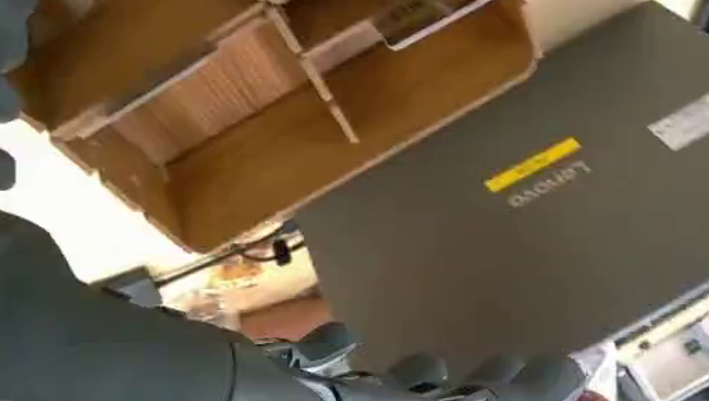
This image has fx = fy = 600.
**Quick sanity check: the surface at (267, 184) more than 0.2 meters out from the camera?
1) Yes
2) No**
1

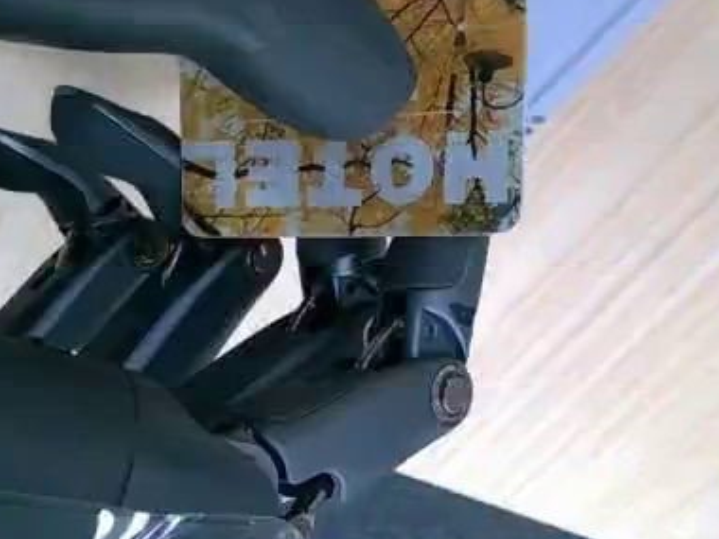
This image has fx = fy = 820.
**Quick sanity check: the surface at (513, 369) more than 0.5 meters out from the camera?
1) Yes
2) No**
2

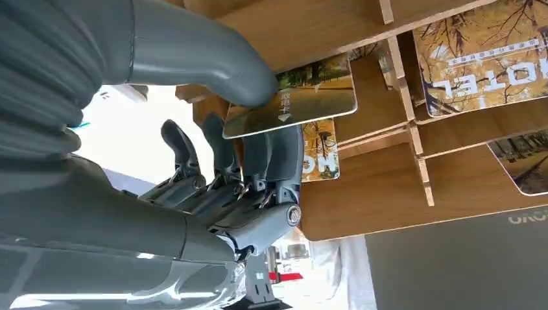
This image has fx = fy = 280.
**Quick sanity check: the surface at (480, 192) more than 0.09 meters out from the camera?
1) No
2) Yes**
2

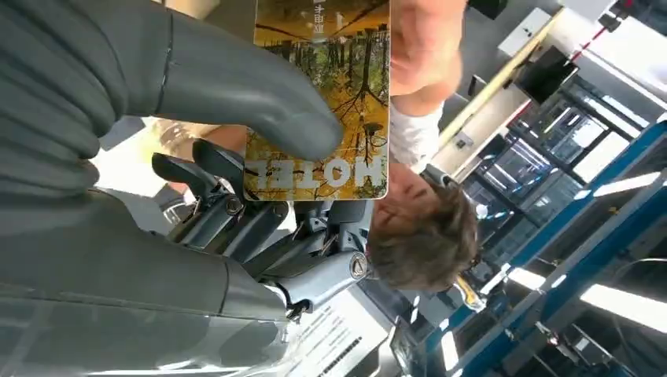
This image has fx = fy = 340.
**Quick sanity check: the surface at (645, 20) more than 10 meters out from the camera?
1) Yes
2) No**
2

